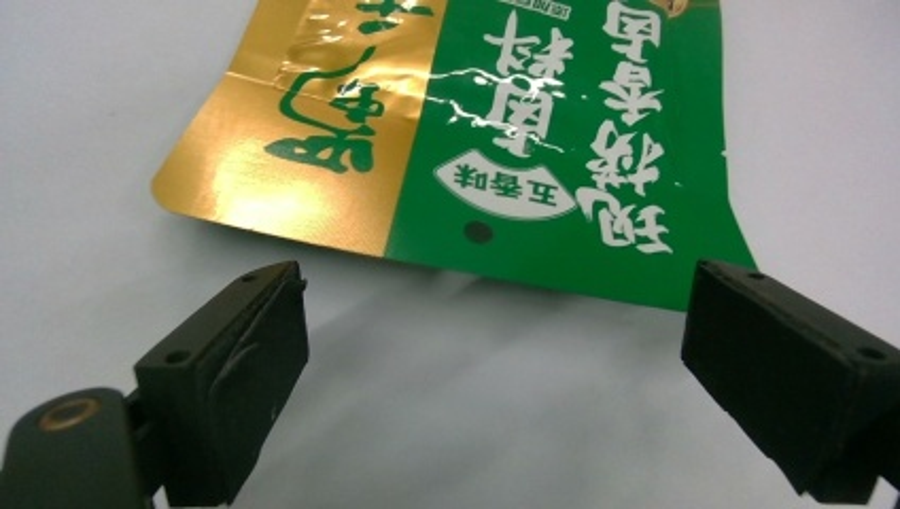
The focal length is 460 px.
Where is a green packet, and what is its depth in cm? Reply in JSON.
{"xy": [482, 136], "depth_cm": 14.5}
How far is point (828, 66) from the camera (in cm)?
19.5
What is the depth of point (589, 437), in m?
0.129
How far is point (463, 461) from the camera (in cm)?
12.1
